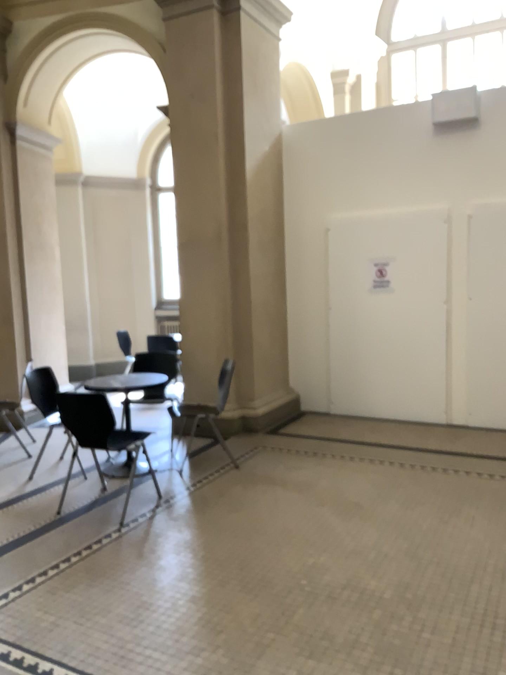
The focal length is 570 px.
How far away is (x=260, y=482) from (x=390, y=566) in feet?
4.67

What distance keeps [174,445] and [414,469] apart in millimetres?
1861

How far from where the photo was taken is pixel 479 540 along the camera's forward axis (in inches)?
124

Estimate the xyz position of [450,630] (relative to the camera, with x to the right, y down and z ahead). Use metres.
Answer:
(0.81, 1.22, 2.35)

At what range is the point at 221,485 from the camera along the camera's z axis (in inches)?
162

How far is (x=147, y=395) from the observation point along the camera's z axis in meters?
4.45

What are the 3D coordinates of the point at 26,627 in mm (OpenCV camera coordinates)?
(-977, 1252, 2445)

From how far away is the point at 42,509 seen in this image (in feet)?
12.5

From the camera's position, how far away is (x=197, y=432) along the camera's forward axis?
4984 millimetres

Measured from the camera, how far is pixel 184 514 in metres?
3.63

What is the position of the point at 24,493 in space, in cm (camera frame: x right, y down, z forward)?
(-166, 114, 411)

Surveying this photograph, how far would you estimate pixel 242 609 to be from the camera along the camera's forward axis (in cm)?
255

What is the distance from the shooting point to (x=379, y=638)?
2316 millimetres

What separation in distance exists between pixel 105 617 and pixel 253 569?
2.48 ft

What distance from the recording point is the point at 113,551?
10.4 ft
